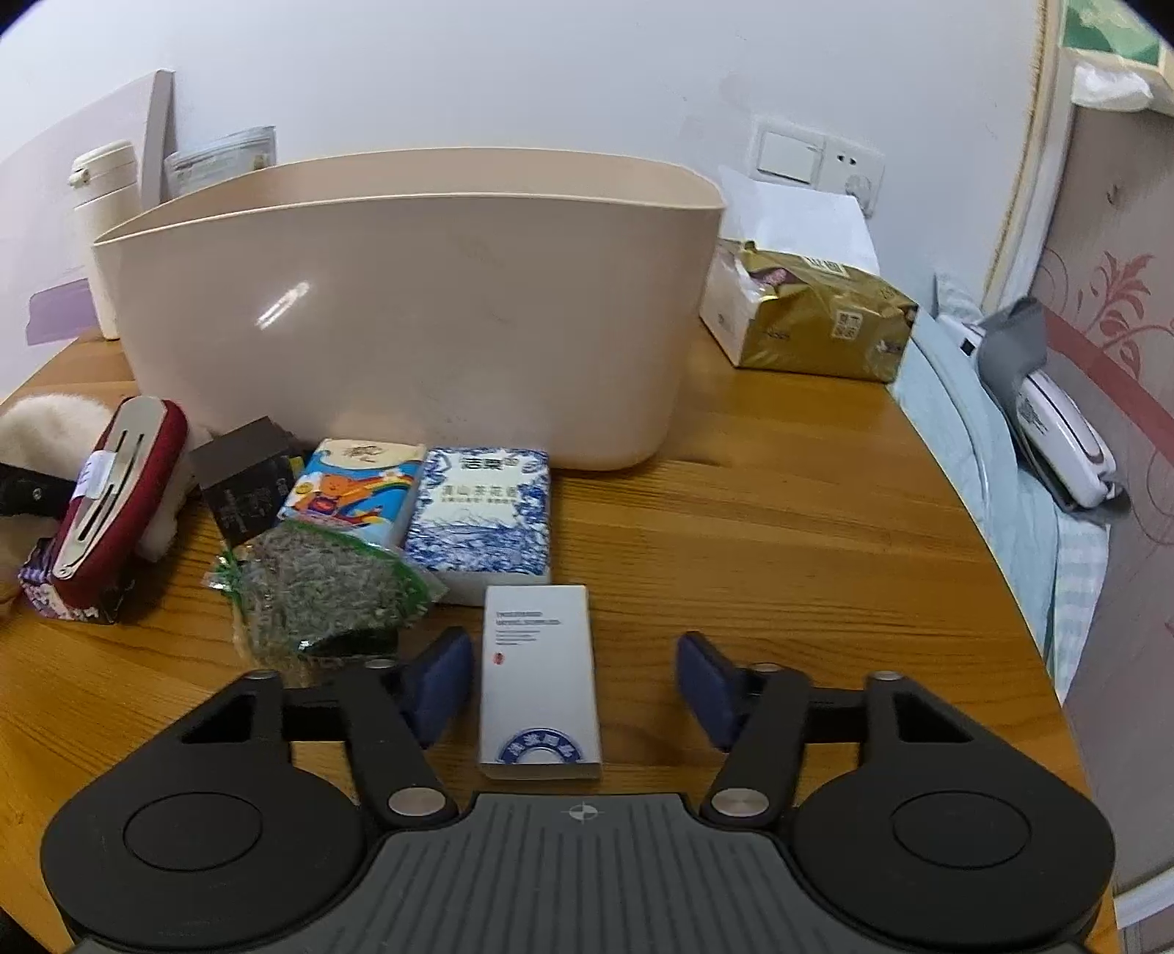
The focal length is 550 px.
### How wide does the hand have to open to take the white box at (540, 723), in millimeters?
31 millimeters.

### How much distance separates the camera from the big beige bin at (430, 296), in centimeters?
16.8 centimeters.

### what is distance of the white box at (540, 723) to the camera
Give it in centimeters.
13.8 centimeters.

